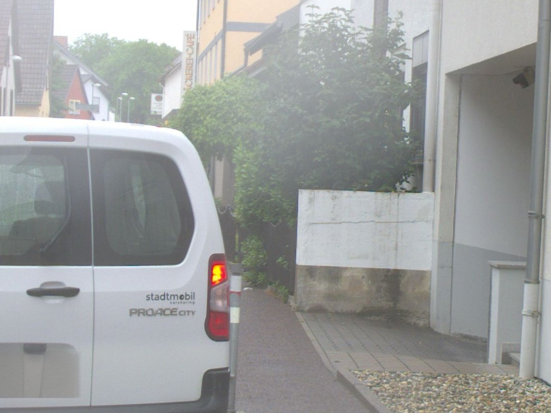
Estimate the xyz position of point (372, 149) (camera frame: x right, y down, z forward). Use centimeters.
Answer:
(109, -64, 1900)

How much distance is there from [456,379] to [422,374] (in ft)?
2.17

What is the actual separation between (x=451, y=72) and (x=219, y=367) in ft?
37.9

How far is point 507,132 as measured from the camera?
18434 mm

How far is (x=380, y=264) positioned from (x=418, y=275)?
17.4 inches

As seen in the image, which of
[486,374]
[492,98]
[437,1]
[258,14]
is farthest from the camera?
[258,14]

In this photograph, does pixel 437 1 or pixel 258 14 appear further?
pixel 258 14

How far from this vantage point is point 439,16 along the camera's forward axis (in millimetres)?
20200

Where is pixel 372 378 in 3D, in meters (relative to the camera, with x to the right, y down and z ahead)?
(0.73, 1.29, 12.77)

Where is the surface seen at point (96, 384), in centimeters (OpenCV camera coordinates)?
(-80, 79, 748)

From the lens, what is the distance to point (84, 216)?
24.9 feet

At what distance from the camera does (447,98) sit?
18848 millimetres

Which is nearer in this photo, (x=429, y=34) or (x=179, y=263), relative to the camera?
(x=179, y=263)

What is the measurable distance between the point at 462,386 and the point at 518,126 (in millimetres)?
6573

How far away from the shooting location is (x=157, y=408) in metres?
7.64

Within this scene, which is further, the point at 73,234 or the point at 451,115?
the point at 451,115

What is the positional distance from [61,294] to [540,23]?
7363 millimetres

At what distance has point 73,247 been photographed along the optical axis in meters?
7.47

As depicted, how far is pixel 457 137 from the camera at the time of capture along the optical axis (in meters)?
18.4

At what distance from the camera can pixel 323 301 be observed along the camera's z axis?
18709mm

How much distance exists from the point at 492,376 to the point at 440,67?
7300mm

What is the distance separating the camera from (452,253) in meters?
18.4

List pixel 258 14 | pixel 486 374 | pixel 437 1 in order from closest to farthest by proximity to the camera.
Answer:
1. pixel 486 374
2. pixel 437 1
3. pixel 258 14
